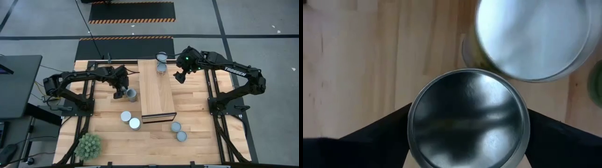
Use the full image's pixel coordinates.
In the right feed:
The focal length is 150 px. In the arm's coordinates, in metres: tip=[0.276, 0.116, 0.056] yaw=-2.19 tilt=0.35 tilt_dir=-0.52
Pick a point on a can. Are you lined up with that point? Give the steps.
Can: pixel (469, 118)
Where the gripper would land: (467, 111)
Error right in the picture ≈ 0.000 m
Error up in the picture ≈ 0.000 m
Picture right, in the arm's axes = (cos(yaw), sin(yaw)) = (cos(-2.19), sin(-2.19)) = (-0.580, -0.814)
Picture up, in the arm's axes = (-sin(yaw), cos(yaw)) = (0.814, -0.580)
Move = error right * picture right + error up * picture up = 0.000 * (-0.580, -0.814) + 0.000 * (0.814, -0.580) = (0.000, 0.000) m
Target = tip + move = (0.276, 0.116) + (0.000, 0.000) = (0.276, 0.116) m
Length of the move = sqrt(0.000^2 + 0.000^2) = 0.000 m
Lined up (within 0.02 m)? 0.000 < 0.02, so yes
